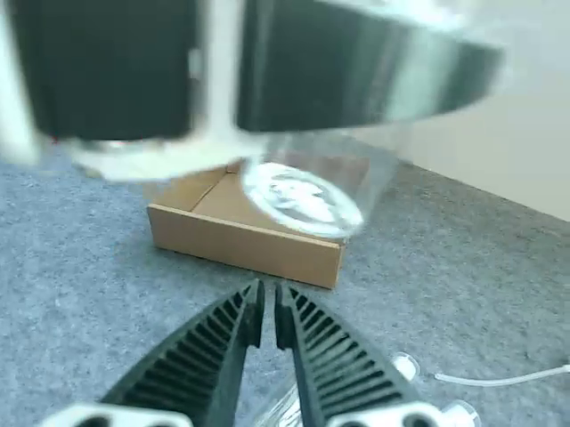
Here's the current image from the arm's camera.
Depth reading at the surface at x=177, y=343?
Answer:
9.4 cm
Depth reading at the surface at x=488, y=299?
Answer:
30.5 cm
Depth reading at the surface at x=521, y=277?
Answer:
32.9 cm
Depth reading at the surface at x=419, y=363?
Answer:
25.2 cm
Depth reading at the surface at x=102, y=204?
Answer:
38.0 cm
Depth reading at the surface at x=155, y=215?
Answer:
30.8 cm
